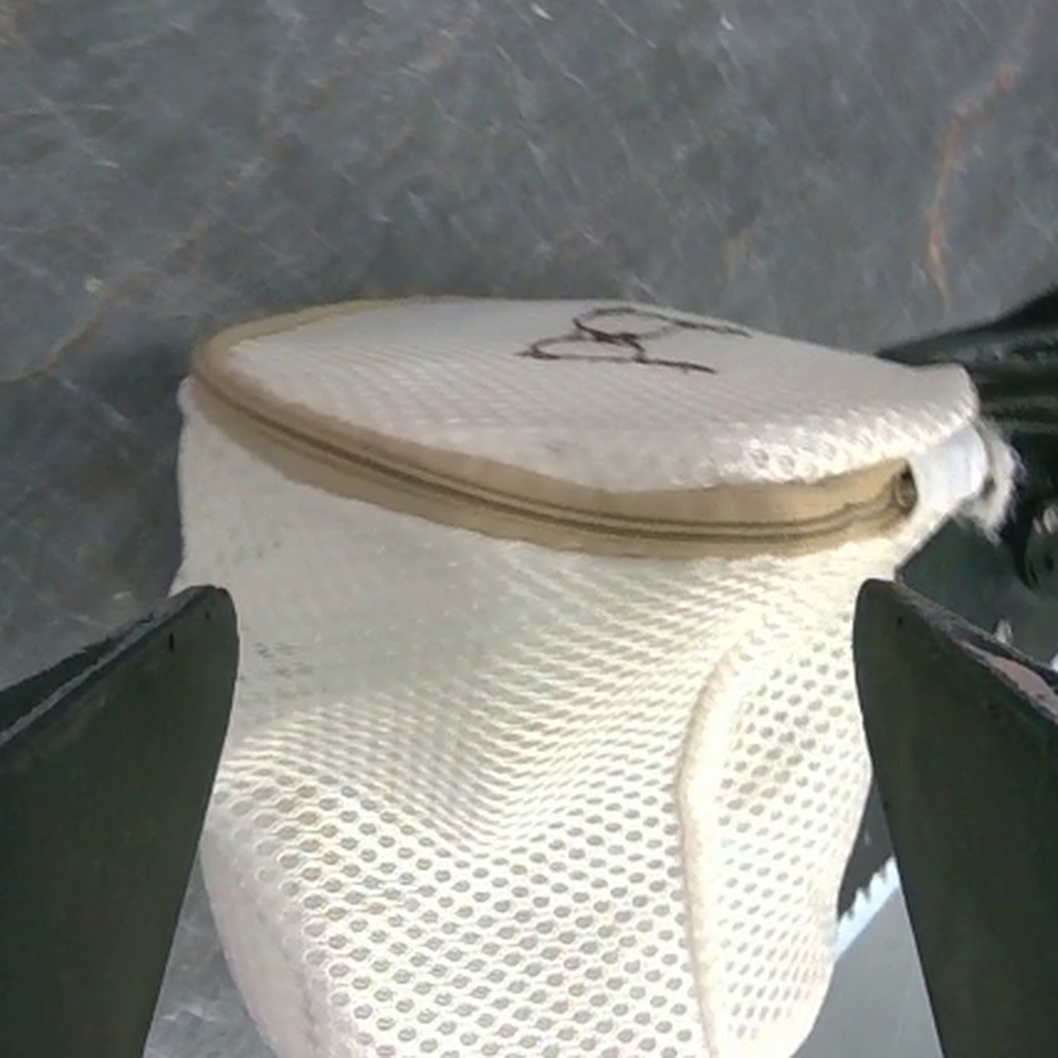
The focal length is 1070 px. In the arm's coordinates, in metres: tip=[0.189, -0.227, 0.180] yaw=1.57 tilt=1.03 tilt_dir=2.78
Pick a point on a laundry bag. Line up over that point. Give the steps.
Laundry bag: pixel (547, 512)
Where the gripper would land: (445, 589)
Gap right in the image ≈ 0.010 m
Gap up in the image ≈ 0.012 m
Image right, in the arm's axes = (cos(yaw), sin(yaw)) = (cos(1.57), sin(1.57)) = (0.001, 1.000)
Image up, in the arm's axes = (-sin(yaw), cos(yaw)) = (-1.000, 0.001)
Move = gap right · image right + gap up · image up = 0.010 · (0.001, 1.000) + 0.012 · (-1.000, 0.001) = (-0.012, 0.010) m
Goal = tip + move = (0.189, -0.227) + (-0.012, 0.010) = (0.177, -0.217) m
Length of the move = √((-0.012)² + 0.010²) = 0.016 m
Lined up already (within 0.02 m)? 0.016 < 0.02, so yes
